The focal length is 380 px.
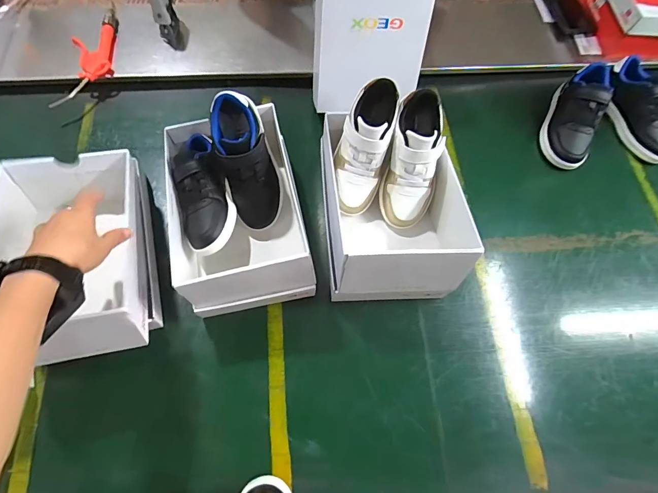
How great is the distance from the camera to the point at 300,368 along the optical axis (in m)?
0.57

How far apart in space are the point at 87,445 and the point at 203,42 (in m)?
0.78

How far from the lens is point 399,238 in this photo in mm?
643

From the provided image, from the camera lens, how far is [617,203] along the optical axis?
0.79 m

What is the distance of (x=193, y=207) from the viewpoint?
54.6 cm

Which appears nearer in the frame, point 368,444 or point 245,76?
point 368,444

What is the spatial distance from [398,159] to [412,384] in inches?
13.55

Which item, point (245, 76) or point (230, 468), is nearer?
point (230, 468)

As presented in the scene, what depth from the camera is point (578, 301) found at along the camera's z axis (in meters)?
0.68

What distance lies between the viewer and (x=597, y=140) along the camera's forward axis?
2.731 feet

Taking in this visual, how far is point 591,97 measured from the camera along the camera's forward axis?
0.75 metres

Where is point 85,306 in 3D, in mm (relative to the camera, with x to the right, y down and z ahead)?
(-343, 85, 505)

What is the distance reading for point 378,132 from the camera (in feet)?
1.82

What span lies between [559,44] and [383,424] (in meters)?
0.92

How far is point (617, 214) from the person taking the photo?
0.78 meters

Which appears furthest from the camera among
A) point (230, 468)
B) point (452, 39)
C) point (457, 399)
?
point (452, 39)

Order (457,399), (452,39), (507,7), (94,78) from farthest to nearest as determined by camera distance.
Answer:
(452,39), (507,7), (94,78), (457,399)

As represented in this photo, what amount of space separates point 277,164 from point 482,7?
779 mm

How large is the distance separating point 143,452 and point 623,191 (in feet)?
3.15

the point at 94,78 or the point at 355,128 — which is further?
the point at 94,78

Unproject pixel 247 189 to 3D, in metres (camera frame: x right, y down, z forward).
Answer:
(-0.131, -0.090, 0.590)

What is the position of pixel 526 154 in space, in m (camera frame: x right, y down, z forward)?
(0.462, -0.218, 0.945)

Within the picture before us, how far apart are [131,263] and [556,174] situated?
860 millimetres
